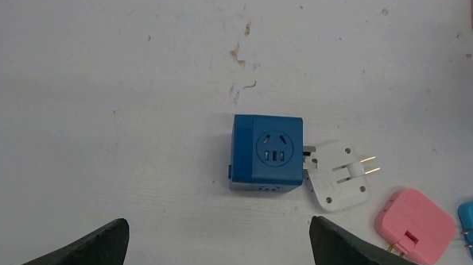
Question: To set a cup down as far from the pink adapter as possible, which side of the image should it go on, left or right?
Answer: left

Question: If I draw an arrow from the gripper to the pink adapter, does it point left or right?
Answer: right

Question: Suppose the image is mirrored so that its top and bottom trade places. Is the white plug then on the right or left side?
Answer: right

